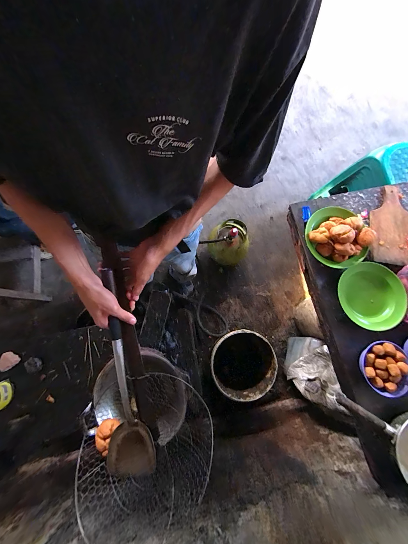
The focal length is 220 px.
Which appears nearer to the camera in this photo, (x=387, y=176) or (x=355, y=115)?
(x=387, y=176)

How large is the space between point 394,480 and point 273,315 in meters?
0.93

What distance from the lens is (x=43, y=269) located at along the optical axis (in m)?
1.43

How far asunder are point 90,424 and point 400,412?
90.1 centimetres

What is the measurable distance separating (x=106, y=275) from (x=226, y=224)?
997 millimetres

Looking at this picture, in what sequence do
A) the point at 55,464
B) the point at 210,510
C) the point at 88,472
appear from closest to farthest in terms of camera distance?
the point at 88,472 → the point at 210,510 → the point at 55,464

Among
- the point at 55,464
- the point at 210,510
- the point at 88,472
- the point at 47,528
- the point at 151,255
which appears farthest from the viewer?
the point at 55,464

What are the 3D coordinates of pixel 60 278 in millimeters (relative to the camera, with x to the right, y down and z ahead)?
(-965, 44, 1467)

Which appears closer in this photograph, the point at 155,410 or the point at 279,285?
the point at 155,410

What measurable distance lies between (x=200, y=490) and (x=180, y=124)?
98.9 centimetres

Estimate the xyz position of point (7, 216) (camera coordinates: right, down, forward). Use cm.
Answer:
(-86.1, -24.5, 95.6)

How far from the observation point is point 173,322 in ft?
3.05

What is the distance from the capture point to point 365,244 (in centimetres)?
71.9

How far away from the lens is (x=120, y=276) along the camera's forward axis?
0.49 meters

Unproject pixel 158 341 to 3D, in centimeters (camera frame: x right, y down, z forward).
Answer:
(-17.8, 26.8, 84.3)

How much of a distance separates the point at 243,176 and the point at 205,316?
3.666 ft

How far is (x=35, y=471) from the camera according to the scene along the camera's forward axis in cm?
115.7

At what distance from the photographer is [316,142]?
174.6 centimetres

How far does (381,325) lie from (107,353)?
3.290ft

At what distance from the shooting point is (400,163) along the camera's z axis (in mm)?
986

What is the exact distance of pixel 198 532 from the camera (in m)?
0.61

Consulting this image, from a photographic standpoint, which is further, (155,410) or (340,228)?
(340,228)

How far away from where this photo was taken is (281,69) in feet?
0.69
